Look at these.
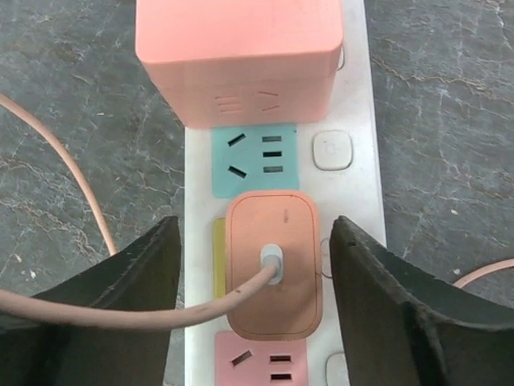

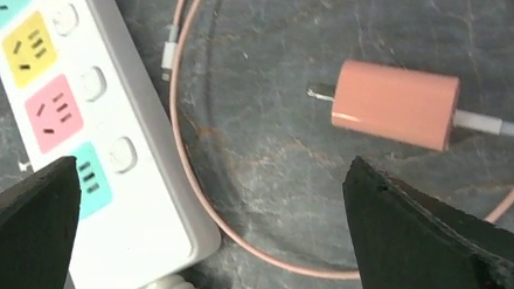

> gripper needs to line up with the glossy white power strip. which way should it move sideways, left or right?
left
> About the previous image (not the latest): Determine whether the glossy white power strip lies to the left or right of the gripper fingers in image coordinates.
right
